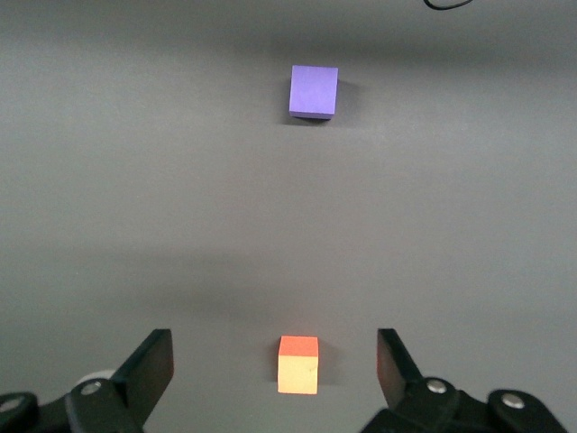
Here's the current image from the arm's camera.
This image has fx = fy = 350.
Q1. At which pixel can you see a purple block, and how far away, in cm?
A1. x=315, y=91, 46 cm

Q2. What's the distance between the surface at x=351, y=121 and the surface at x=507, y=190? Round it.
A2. Approx. 26 cm.

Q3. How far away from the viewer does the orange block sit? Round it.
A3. Approx. 52 cm.

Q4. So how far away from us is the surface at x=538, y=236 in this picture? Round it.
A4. Approx. 53 cm.

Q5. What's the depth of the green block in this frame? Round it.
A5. Can't see any green block.

